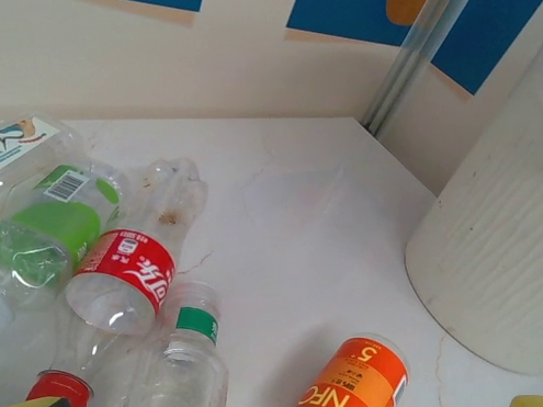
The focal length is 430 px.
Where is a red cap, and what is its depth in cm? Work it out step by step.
Pixel: (55, 384)
Endpoints: (36, 382), (87, 402)
Size in pixels = sqrt((87 - 36)**2 + (402 - 382)**2) = 55 px
True size ~ 2.9 cm
Distance = focal length * true size / size in pixels = 430 * 2.9 / 55 = 22.7 cm
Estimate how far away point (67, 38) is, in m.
0.407
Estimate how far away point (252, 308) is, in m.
0.379
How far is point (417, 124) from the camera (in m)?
0.745
